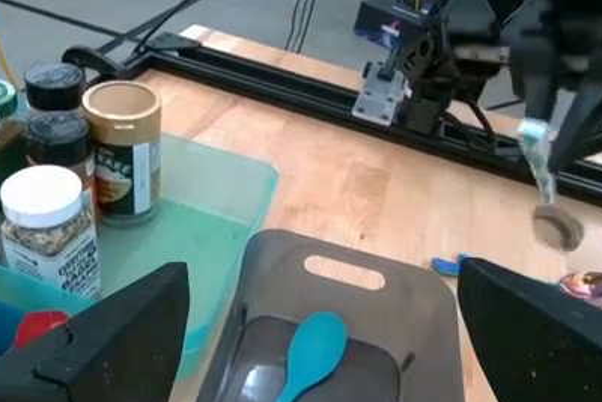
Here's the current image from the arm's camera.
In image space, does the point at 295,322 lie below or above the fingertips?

below

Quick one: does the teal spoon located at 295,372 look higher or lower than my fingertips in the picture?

lower

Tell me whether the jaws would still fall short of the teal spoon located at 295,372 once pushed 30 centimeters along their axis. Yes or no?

no

